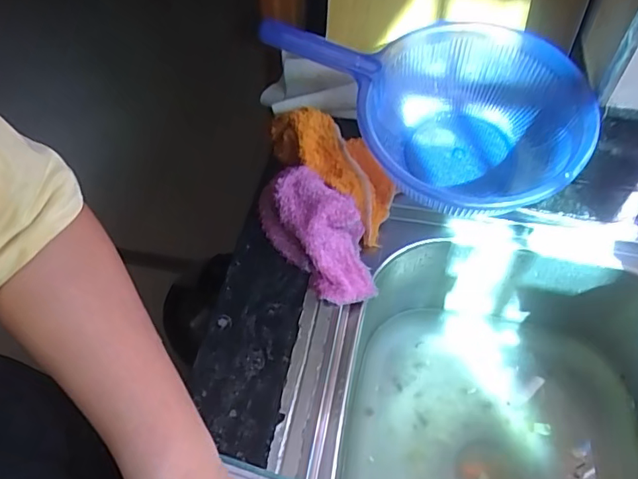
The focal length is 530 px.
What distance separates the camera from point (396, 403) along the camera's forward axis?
64.7cm

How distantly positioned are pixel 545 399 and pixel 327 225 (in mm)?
422

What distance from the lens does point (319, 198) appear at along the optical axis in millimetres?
531

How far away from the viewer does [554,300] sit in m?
0.646

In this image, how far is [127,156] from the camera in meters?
1.159

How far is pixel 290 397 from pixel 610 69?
1.474ft

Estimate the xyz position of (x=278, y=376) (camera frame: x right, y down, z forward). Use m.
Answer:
(-0.036, 0.123, 0.472)

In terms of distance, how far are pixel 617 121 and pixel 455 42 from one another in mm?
205

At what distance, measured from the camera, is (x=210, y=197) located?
1103mm

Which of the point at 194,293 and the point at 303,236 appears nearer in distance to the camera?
the point at 303,236

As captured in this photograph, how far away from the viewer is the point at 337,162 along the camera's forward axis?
58.6 centimetres

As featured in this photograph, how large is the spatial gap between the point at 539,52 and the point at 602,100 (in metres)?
0.094

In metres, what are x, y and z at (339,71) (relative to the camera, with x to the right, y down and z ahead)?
(0.023, -0.190, 0.597)

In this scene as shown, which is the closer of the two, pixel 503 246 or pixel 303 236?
pixel 303 236

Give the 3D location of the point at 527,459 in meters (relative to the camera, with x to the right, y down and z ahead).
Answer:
(0.239, 0.253, 0.608)

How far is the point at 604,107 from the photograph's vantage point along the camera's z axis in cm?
56.1

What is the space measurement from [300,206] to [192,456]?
0.285 metres

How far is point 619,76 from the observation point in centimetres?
53.3

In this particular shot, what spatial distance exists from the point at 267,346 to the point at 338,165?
217mm

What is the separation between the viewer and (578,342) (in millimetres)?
662

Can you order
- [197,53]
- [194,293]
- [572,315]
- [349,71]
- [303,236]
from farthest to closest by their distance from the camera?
1. [194,293]
2. [197,53]
3. [572,315]
4. [349,71]
5. [303,236]

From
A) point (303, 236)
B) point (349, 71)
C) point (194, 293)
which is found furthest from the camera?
point (194, 293)

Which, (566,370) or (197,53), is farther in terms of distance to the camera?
(197,53)
